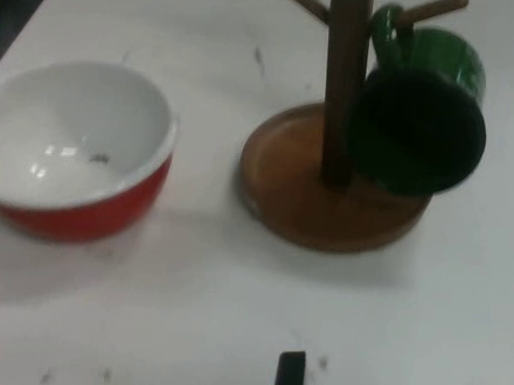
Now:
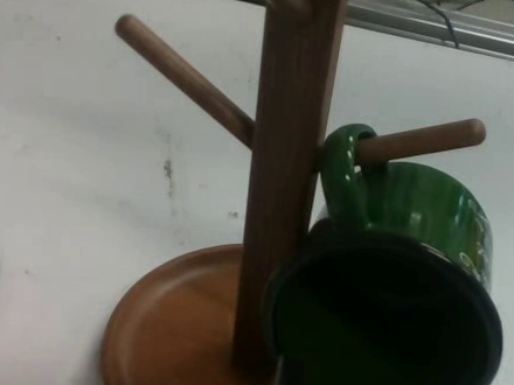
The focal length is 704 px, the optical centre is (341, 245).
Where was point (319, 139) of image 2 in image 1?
[369, 15]
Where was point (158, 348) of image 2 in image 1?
[274, 170]
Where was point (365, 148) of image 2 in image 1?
[397, 18]
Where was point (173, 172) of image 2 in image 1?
[262, 58]
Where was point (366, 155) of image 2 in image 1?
[398, 22]
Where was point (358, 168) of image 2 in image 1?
[394, 31]
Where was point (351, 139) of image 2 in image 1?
[388, 13]
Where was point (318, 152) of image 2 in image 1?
[369, 24]
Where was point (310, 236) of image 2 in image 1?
[366, 82]
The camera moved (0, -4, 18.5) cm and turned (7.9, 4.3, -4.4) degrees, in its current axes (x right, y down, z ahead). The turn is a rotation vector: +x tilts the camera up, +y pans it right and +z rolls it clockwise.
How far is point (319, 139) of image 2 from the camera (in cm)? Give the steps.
Same point in image 1: (369, 15)
Lens distortion: small
Without the rotation = (369, 15) rotated by (-7.9, -4.3, 4.4) degrees = (329, 119)
Shift in y = 119 - 139 = -20 px
Pixels from centre = 119 - 245 = -126 px
Depth = (focal length * move down - pixels from centre * move ahead) / shift = (704 * (-4) - (-126) * 18.5) / (-20) = (-2816 - (-2331)) / (-20) = -485 / (-20) = 24.2 cm
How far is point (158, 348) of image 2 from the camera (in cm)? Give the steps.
Same point in image 1: (274, 170)
Lens distortion: small
Without the rotation = (274, 170) rotated by (-7.9, -4.3, 4.4) degrees = (223, 260)
Shift in y = 260 - 348 = -88 px
Pixels from centre = 260 - 245 = 15 px
Depth = (focal length * move down - pixels from centre * move ahead) / shift = (704 * (-4) - 15 * 18.5) / (-88) = (-2816 - 277.5) / (-88) = -3093.5 / (-88) = 35.2 cm
